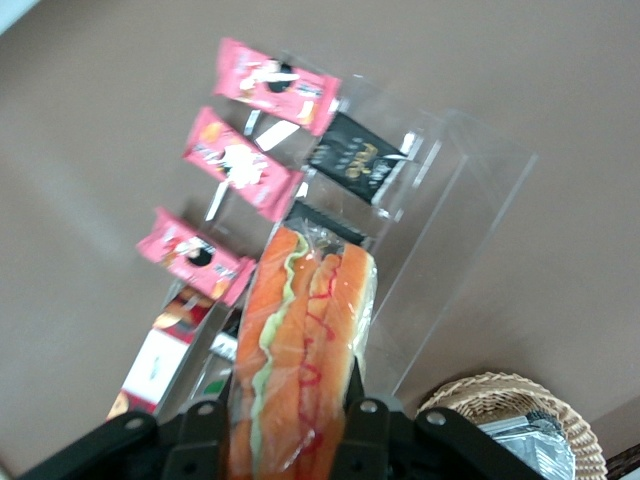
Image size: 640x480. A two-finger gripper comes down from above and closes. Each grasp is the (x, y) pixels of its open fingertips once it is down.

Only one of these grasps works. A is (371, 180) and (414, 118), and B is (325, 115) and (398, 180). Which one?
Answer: B

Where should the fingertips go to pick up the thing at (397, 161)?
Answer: [[332, 195], [376, 123]]

